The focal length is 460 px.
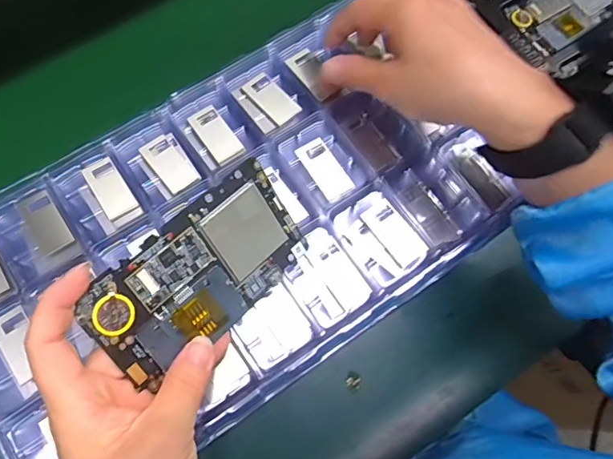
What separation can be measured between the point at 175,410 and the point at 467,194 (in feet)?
0.782

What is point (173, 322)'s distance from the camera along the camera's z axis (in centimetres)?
22.9

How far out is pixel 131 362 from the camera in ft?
0.726

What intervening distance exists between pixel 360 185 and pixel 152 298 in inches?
6.64

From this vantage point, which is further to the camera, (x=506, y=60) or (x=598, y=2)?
(x=598, y=2)

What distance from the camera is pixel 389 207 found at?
32.4 centimetres

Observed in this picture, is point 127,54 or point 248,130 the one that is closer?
point 248,130

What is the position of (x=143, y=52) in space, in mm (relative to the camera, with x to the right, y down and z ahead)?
(-224, -241, 611)

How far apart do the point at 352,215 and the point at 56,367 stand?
20.5 centimetres

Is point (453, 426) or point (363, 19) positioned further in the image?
point (453, 426)

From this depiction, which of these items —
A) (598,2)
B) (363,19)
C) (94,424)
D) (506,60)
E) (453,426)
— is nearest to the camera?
(94,424)

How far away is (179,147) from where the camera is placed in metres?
0.319

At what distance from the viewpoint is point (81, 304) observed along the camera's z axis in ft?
0.674

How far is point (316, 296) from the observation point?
0.986ft

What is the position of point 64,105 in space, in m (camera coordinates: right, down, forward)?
(-0.342, -0.176, 0.615)

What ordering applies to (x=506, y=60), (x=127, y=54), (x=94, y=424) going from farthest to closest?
(x=127, y=54) > (x=506, y=60) > (x=94, y=424)

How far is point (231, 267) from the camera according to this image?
0.820 ft

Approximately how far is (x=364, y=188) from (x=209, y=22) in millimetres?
383

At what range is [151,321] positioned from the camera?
8.85 inches

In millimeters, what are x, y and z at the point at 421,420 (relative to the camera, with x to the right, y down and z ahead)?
(87, 150, 377)

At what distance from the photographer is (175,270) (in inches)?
9.16

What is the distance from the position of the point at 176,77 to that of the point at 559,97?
48.1 centimetres
